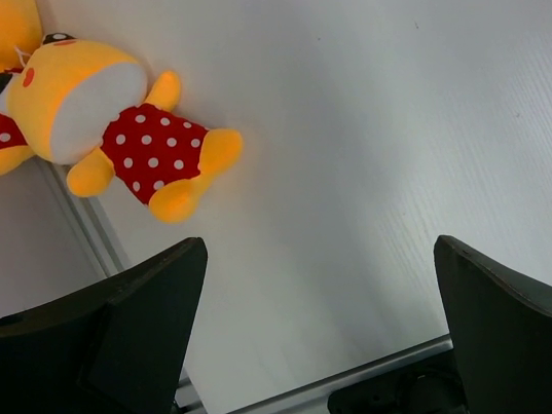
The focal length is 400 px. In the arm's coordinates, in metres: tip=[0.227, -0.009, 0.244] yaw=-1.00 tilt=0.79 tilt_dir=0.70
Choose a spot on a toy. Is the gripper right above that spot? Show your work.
Toy: at (82, 110)
Going straight down, the gripper lands at: (352, 193)
Error right in the image ~ -0.205 m
Error up in the image ~ 0.072 m
Image right, in the arm's axes = (cos(yaw), sin(yaw)) = (cos(-1.00), sin(-1.00)) = (0.540, -0.841)
Image up, in the arm's axes = (-sin(yaw), cos(yaw)) = (0.841, 0.540)
Move = error right * image right + error up * image up = -0.205 * (0.540, -0.841) + 0.072 * (0.841, 0.540) = (-0.050, 0.211) m
Goal = tip + move = (0.227, -0.009) + (-0.050, 0.211) = (0.177, 0.202) m
Length of the move = sqrt((-0.050)**2 + 0.211**2) = 0.217 m
Lined up (within 0.02 m)? 0.217 >= 0.02, so no
